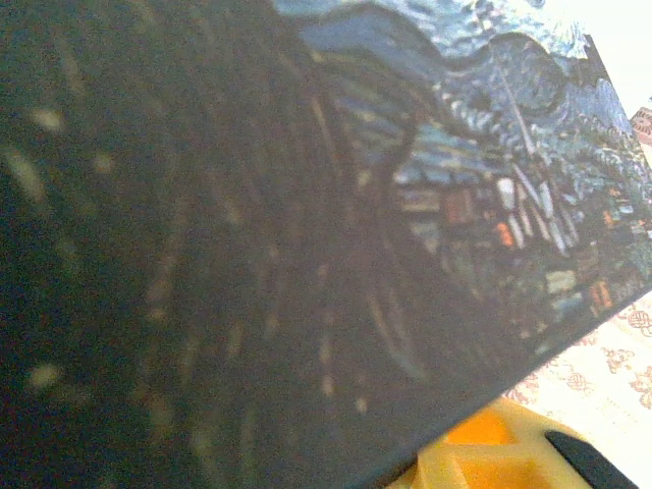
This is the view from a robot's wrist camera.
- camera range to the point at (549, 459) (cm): 5.6
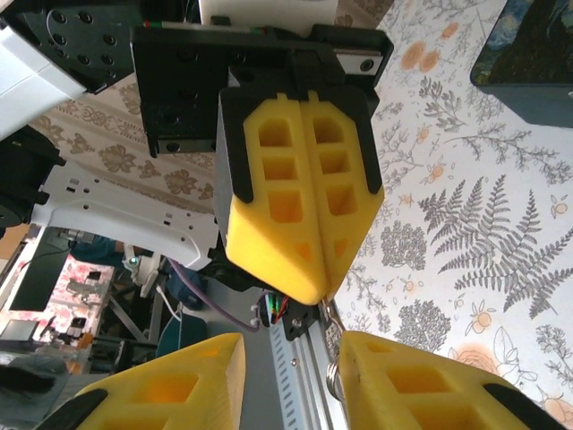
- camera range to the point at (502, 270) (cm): 27.3
